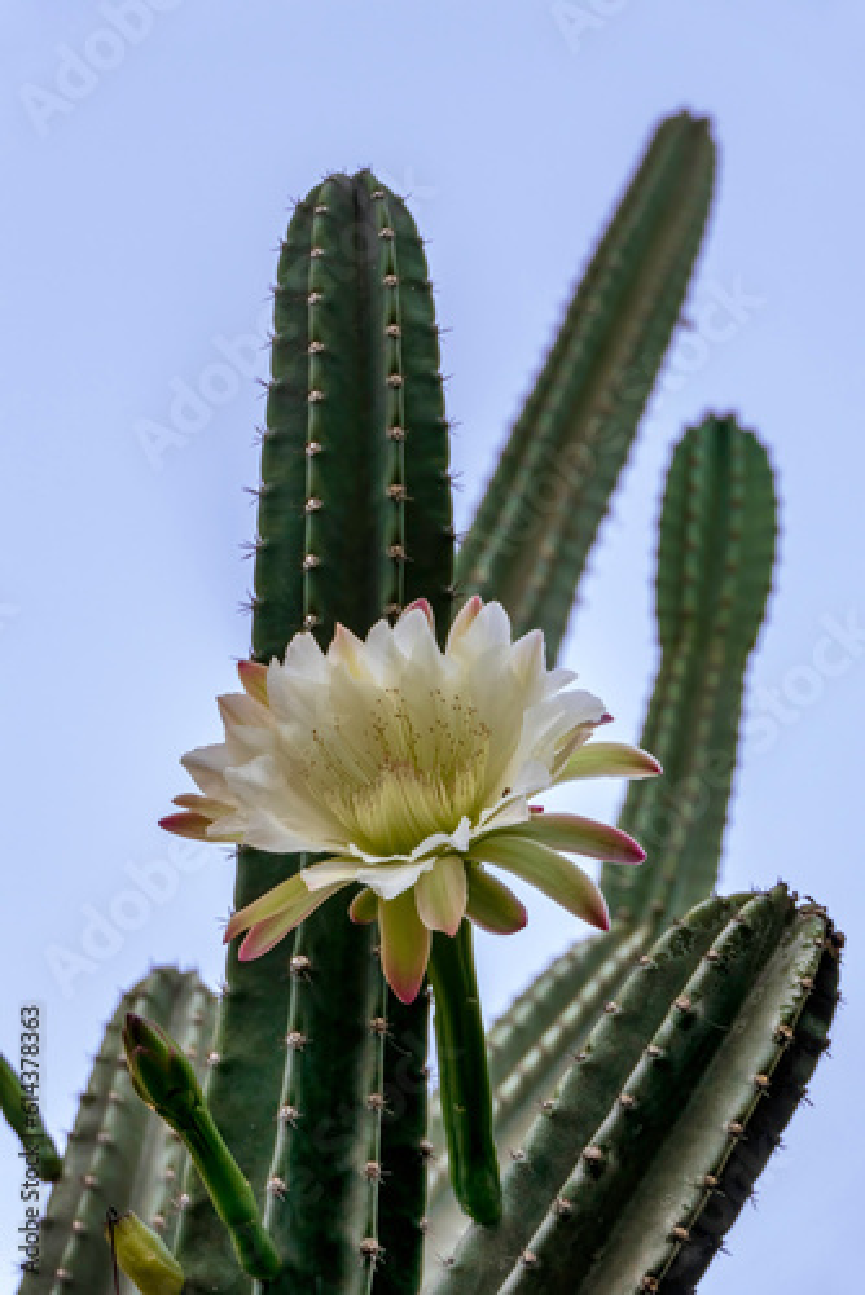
(1) Find the distance between the white cactus flower and the camera.
Solution: I'd say 70.7 cm.
(2) Exceeds 6 cm in width: the white cactus flower?
Solution: yes
(3) Where along the depth axis is the pink-tipped petal located at (576, 837), counting from the camera?
Solution: Maybe 70.3 cm.
(4) How wide should I open the fingers to get around the flower center?
Solution: Around 5.5 cm, I'd say.
(5) Estimate the distance between the camera and the flower center.
Solution: Roughly 70.8 cm.
